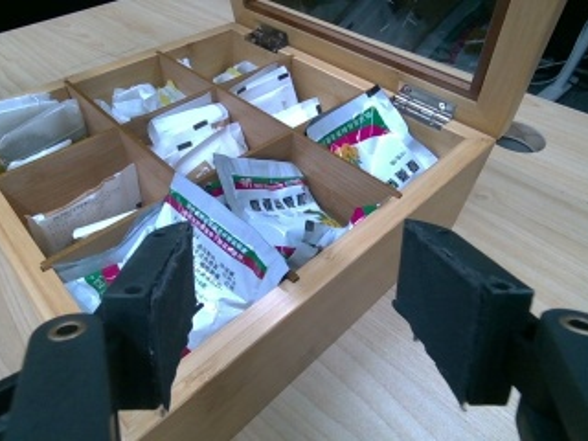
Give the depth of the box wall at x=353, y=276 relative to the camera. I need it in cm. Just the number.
17.7
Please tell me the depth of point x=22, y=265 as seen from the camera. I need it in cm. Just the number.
15.1
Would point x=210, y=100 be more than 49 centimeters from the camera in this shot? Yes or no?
no
